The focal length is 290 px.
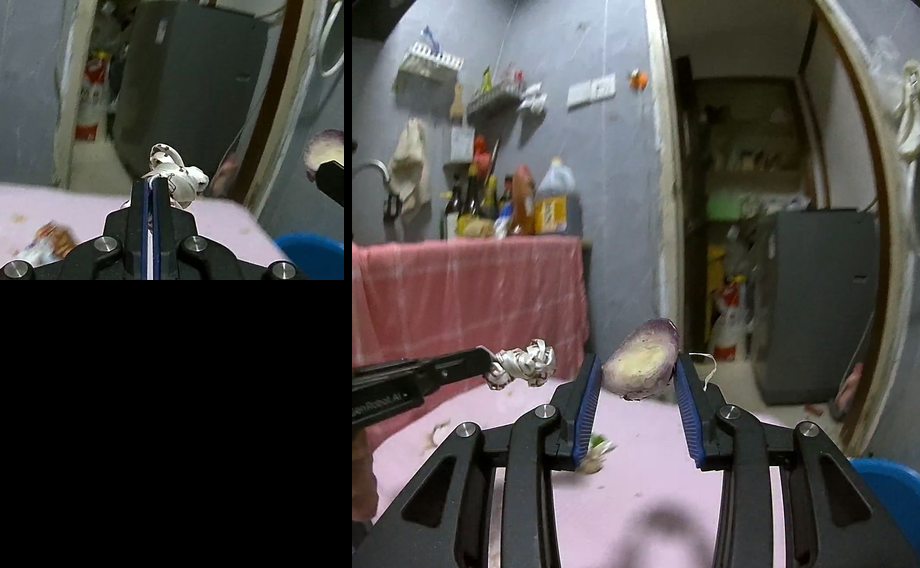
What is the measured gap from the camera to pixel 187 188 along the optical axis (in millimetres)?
143

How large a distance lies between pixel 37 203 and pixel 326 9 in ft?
3.263

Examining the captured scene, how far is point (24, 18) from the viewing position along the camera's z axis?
1.796 ft

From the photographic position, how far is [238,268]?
72mm

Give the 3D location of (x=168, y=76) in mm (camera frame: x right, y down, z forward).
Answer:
(-12, -249, 1115)

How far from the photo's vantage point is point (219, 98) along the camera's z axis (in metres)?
1.255

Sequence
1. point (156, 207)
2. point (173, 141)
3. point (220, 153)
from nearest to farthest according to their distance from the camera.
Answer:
point (156, 207), point (173, 141), point (220, 153)

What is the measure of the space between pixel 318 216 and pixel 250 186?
295mm

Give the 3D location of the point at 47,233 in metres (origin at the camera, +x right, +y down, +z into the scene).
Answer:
(-0.109, 0.086, 0.231)

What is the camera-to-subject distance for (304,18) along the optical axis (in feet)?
2.754

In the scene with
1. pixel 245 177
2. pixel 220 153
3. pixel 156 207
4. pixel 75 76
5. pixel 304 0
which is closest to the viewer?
pixel 156 207

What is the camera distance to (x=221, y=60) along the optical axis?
1.180 metres

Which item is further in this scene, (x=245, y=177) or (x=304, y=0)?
(x=245, y=177)

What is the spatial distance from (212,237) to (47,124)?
0.520 m

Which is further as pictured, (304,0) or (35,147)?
(304,0)

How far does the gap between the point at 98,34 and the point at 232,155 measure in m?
1.013

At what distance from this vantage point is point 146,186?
118mm

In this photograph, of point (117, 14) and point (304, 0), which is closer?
point (304, 0)

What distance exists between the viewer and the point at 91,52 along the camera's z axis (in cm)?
158.8

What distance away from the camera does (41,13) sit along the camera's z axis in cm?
55.8

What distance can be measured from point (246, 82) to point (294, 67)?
0.393 metres

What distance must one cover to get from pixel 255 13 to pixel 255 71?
349 mm

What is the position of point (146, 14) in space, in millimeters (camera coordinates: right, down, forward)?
(-118, -597, 1280)
